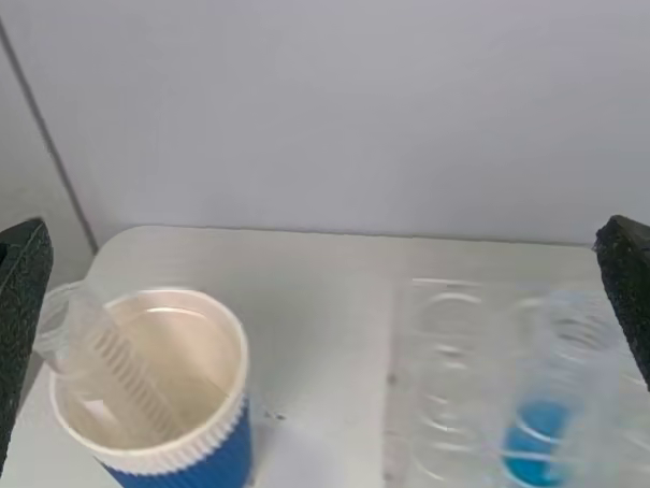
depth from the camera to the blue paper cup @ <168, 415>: 316mm
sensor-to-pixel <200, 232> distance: 479mm
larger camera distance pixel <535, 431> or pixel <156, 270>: Pixel <156, 270>
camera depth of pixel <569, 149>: 389mm
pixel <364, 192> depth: 434mm
